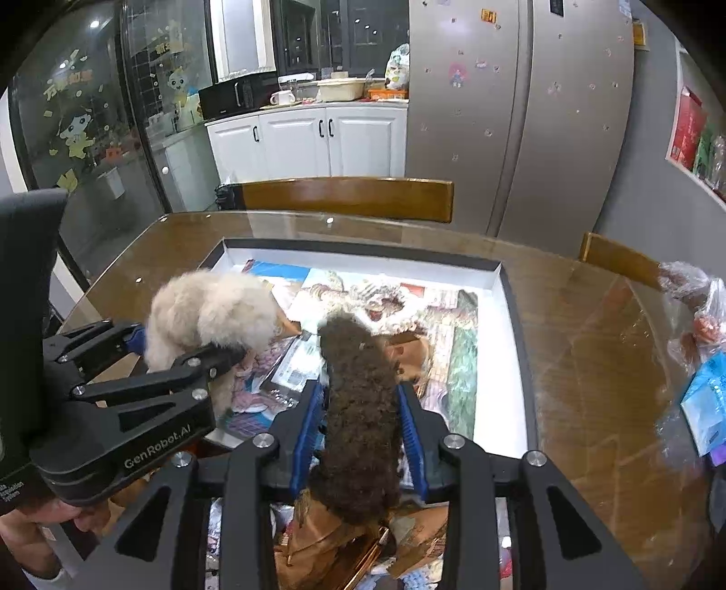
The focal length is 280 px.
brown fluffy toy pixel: column 359, row 409
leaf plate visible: NO
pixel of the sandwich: No sandwich in this image
